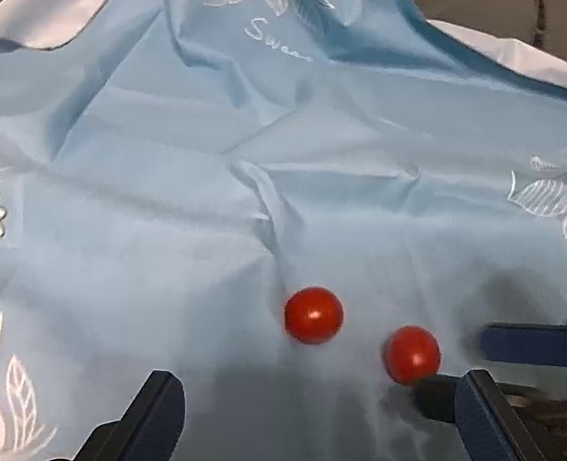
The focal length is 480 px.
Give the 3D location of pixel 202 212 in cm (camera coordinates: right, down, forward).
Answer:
(-4.2, -0.9, 24.3)

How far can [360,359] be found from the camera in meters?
0.22

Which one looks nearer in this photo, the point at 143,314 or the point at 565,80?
the point at 143,314

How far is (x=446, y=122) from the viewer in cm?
44.2

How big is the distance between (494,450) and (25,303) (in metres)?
0.21

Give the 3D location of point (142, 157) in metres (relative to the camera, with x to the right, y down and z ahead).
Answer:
(-0.086, -0.044, 0.278)

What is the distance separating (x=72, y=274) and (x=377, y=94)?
346mm

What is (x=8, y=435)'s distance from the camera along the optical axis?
15.9cm

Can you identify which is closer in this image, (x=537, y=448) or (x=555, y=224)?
(x=537, y=448)

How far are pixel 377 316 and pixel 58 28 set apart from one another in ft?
1.51

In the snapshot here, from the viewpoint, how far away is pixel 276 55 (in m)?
0.49

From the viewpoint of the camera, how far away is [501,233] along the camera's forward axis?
1.046 ft

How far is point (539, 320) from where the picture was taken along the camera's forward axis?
26.2cm

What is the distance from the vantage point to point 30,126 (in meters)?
0.30

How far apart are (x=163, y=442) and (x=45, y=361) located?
118 millimetres

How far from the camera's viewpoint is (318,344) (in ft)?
0.74

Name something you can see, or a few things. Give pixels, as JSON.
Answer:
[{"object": "blue cloth", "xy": [249, 156]}]

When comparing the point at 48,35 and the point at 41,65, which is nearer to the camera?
the point at 41,65
